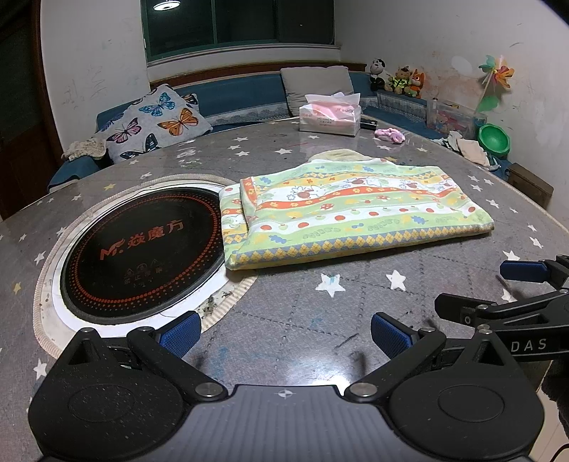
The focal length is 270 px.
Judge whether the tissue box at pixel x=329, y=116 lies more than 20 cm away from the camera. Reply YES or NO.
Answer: YES
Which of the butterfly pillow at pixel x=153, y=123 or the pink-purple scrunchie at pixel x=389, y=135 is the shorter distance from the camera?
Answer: The pink-purple scrunchie
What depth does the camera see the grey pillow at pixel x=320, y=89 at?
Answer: 172.7 cm
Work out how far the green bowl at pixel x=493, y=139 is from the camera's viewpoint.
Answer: 125.8 cm
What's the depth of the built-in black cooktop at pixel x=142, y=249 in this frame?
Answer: 26.2 cm
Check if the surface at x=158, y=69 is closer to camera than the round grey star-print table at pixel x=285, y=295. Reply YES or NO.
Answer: NO
